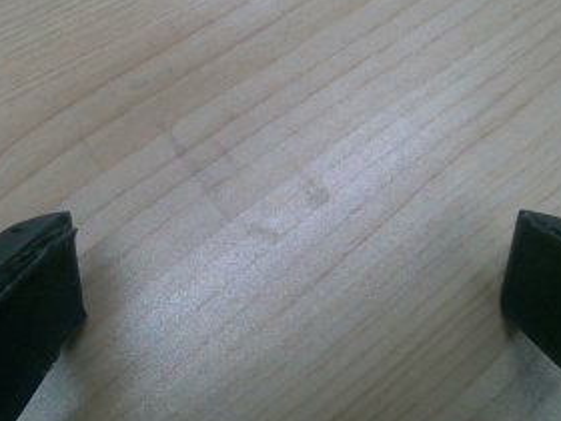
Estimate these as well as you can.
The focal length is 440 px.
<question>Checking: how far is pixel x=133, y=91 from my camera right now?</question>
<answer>11.6cm</answer>
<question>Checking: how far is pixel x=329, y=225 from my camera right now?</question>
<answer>10.7cm</answer>
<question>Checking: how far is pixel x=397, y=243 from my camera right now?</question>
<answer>10.6cm</answer>
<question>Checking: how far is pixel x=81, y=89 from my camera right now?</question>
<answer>11.5cm</answer>
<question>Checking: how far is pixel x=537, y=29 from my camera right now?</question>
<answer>13.3cm</answer>
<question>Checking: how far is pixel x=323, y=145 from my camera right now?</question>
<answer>11.4cm</answer>
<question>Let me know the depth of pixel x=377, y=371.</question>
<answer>9.6cm</answer>
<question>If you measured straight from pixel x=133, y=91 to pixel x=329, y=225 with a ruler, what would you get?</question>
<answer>6.4cm</answer>
